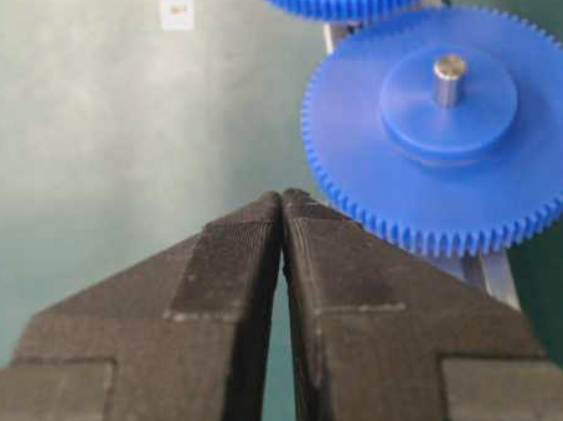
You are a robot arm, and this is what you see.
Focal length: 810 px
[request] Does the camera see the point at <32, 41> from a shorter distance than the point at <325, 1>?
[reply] Nope
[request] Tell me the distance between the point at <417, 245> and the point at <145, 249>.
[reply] The segment joining the point at <417, 245> and the point at <145, 249> has a length of 13.1 cm.
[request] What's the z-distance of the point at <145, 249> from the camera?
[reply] The z-distance from the camera to the point at <145, 249> is 37.3 cm.
